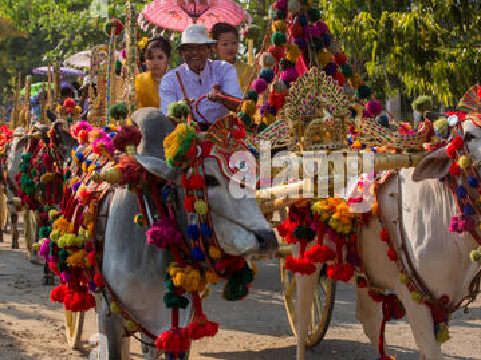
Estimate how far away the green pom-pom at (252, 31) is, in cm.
735.9
